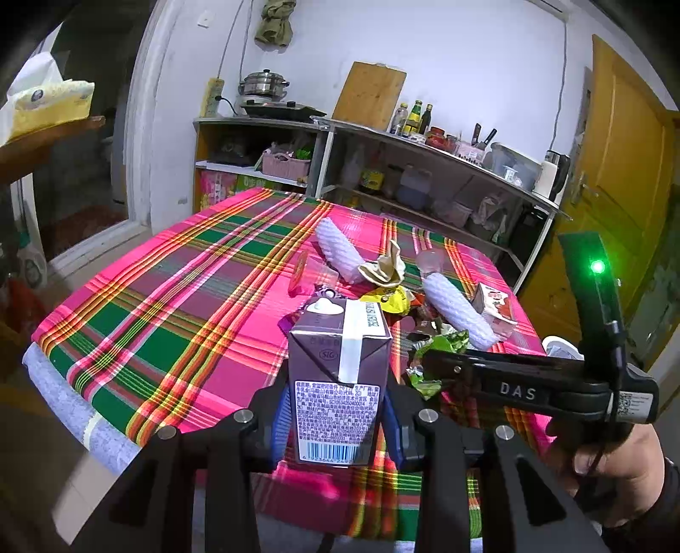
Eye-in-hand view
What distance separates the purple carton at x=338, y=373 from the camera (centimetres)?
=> The camera is 9.1 cm from the purple carton at x=338, y=373.
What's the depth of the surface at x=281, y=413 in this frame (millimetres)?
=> It's roughly 83 mm from the lens.
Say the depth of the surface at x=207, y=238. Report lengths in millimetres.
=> It's roughly 324 mm from the lens.
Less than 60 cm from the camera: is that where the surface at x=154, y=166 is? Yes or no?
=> No
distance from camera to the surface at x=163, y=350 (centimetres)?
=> The surface at x=163, y=350 sits about 17.0 cm away.
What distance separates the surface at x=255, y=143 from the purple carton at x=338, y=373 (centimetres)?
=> I get 137.2 cm.
